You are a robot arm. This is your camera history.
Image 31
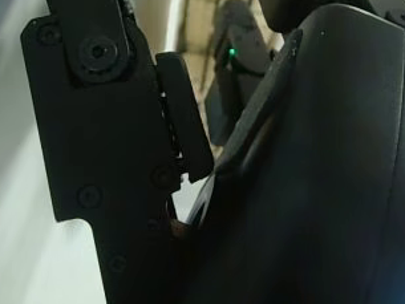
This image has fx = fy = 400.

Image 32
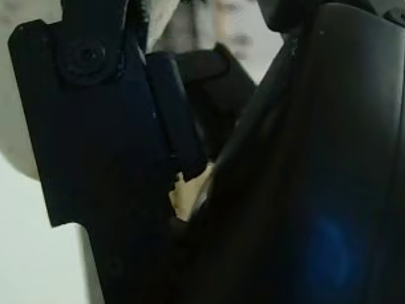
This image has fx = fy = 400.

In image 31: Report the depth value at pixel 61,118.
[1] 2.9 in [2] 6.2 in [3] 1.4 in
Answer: [1]
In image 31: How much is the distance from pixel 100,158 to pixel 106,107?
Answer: 0.4 in.
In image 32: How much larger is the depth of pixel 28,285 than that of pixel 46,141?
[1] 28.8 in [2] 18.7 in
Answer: [2]
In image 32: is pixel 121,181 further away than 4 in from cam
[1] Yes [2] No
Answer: [2]
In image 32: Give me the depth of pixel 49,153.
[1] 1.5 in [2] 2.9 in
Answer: [2]
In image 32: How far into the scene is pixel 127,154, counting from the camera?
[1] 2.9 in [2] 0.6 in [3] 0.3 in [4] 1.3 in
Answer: [1]
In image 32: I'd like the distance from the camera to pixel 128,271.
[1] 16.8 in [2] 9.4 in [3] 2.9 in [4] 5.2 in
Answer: [3]
